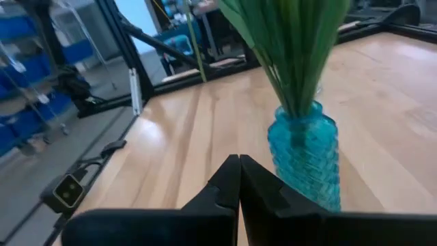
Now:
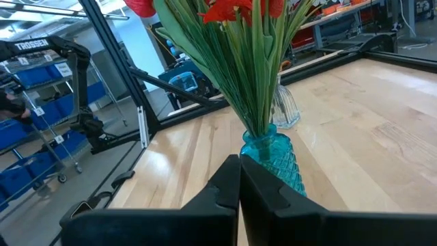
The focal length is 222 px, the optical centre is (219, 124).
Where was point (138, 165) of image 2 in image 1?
[130, 133]
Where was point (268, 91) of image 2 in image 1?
[324, 56]
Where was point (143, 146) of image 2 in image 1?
[136, 113]
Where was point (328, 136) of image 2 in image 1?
[349, 117]
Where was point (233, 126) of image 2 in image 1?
[238, 98]
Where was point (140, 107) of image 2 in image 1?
[132, 69]
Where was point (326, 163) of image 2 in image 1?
[350, 148]
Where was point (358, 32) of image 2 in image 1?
[365, 6]
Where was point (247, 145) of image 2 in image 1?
[280, 124]
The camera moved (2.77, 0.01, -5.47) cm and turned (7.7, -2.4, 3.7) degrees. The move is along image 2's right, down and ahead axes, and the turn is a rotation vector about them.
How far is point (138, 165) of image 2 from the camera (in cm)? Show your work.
Match in image 1: (130, 133)
Lens distortion: small
Corrected for the turn = (130, 133) rotated by (-7.7, 2.4, -3.7) degrees = (141, 168)
Shift in x = 141 - 138 = 3 px, too small to triangulate
Depth by eye ≈ 60.0 cm
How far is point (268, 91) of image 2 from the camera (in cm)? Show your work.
Match in image 1: (324, 56)
Lens distortion: small
Corrected for the turn = (324, 56) rotated by (-7.7, 2.4, -3.7) degrees = (328, 80)
Shift in x = 328 - 268 = 60 px
Pixels from centre = 328 - 219 = 109 px
Depth = (focal length * move right - pixels from centre * move ahead) / shift = (222 * 2.77 - 109 * (-5.47)) / 60 = (614.94 - (-596.23)) / 60 = 1211.17 / 60 = 20.2 cm
